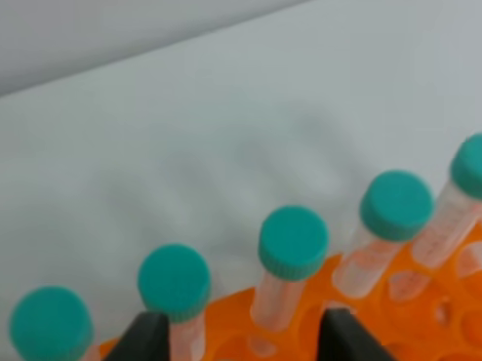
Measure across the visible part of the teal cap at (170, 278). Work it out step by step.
Actual size ≈ 2.0 cm
Endpoints: (141, 264), (208, 298)
Size in pixels = √((208 - 141)² + (298 - 264)²) = 75 px
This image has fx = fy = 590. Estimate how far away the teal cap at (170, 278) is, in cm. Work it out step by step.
Depth = focal length × actual size / size in pixels = 590 × 2.0 / 75 = 15.7 cm
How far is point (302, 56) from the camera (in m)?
0.338
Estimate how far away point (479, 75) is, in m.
0.337
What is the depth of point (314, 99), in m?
0.323
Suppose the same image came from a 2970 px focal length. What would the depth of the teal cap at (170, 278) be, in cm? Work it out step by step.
Depth = focal length × actual size / size in pixels = 2970 × 2.0 / 75 = 79.2 cm
